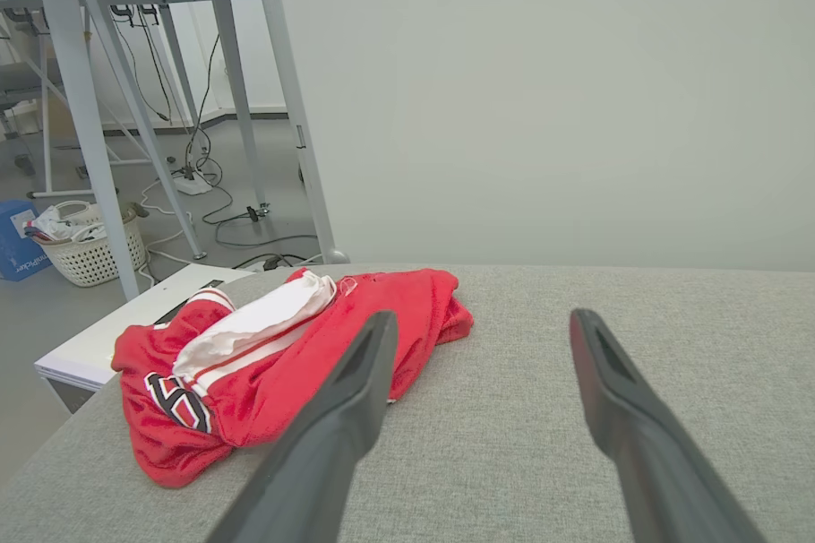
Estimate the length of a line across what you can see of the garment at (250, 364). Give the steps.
Actual size ≈ 24.3 cm
Edge pixels: (125, 415), (457, 281)
Apparent size = √((457 − 125)² + (415 − 281)²) = 358 px
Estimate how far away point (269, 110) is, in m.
2.678
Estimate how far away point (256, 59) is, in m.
2.440
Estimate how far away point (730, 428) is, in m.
0.268
